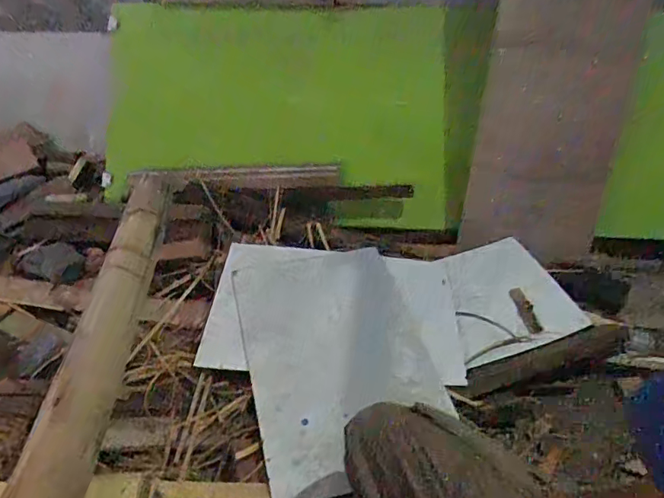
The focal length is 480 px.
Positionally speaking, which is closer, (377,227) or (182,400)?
(182,400)

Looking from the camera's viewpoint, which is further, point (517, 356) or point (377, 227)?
point (377, 227)

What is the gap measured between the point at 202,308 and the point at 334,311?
318mm

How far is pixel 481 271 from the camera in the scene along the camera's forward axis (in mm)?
1055

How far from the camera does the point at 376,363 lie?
0.91m

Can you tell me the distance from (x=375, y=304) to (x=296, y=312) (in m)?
0.16

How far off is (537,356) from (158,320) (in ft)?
2.60

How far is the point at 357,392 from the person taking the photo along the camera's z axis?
2.803ft

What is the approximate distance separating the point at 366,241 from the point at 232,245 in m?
0.31

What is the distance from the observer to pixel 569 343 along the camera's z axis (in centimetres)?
98.4

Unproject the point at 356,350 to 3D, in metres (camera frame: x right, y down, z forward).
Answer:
(0.047, 0.192, 0.916)

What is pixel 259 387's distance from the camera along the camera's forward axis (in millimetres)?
872

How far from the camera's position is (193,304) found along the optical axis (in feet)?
3.54

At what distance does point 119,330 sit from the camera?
1.07m

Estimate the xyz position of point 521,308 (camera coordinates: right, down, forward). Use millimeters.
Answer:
(396, 125, 1015)

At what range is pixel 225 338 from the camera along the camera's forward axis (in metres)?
0.93

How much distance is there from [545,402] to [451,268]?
322 mm

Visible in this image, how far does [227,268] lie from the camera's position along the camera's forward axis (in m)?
1.06

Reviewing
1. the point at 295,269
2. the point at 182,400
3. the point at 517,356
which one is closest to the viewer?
the point at 182,400

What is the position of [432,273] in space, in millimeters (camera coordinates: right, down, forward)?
(221, 54, 1060)

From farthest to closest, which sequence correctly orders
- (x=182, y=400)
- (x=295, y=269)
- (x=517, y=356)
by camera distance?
(x=295, y=269) → (x=517, y=356) → (x=182, y=400)

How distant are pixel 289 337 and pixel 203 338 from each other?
0.532ft
